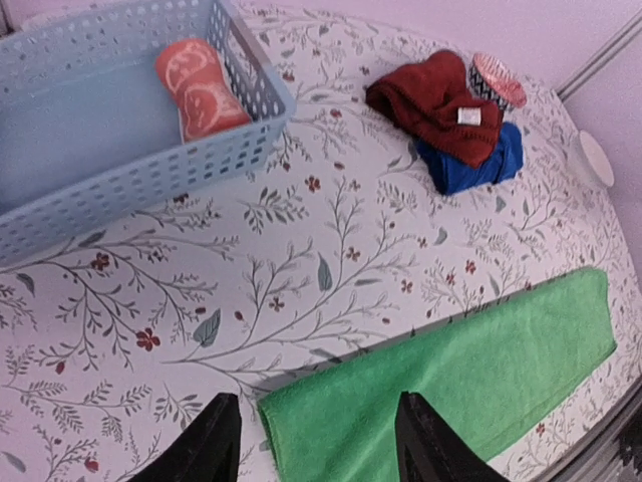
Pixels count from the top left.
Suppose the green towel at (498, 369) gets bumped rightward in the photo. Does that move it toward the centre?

no

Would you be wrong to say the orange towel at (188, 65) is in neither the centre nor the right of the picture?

no

